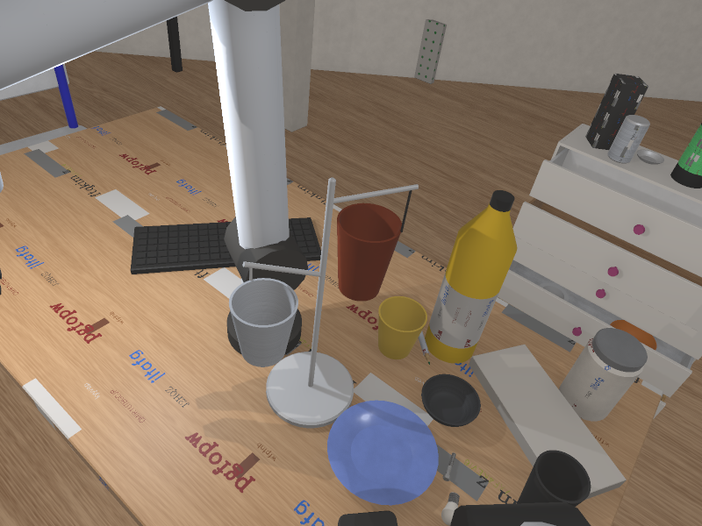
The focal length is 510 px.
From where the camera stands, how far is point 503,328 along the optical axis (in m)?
0.948

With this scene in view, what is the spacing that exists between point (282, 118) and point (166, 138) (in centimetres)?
82.9

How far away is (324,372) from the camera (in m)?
0.810

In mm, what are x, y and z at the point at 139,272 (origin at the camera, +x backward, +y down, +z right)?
(-941, 17, -388)

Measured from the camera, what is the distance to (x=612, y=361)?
28.74 inches

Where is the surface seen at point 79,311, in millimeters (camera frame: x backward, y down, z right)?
(-863, 82, -456)

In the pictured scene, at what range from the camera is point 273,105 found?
0.578 m

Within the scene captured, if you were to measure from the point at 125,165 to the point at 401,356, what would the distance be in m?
0.807

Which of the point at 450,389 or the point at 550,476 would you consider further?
the point at 450,389

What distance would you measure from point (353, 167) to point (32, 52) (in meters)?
2.173

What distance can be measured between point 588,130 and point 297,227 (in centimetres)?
102.4

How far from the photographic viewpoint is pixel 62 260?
949 millimetres

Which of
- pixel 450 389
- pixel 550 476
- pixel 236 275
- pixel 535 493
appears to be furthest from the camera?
pixel 236 275

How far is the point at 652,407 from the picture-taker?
85.0cm

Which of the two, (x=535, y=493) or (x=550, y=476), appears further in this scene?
(x=550, y=476)

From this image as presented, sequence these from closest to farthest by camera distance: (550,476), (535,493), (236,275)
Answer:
(535,493)
(550,476)
(236,275)

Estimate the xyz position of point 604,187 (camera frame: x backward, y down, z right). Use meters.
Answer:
(-1.379, -0.204, 0.680)

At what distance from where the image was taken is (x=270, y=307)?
0.627 metres

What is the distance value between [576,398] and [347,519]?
0.402m

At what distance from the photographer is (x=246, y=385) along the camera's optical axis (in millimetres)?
792

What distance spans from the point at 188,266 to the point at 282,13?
189.6 cm

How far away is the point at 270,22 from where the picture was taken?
0.519 metres

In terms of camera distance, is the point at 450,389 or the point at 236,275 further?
the point at 236,275
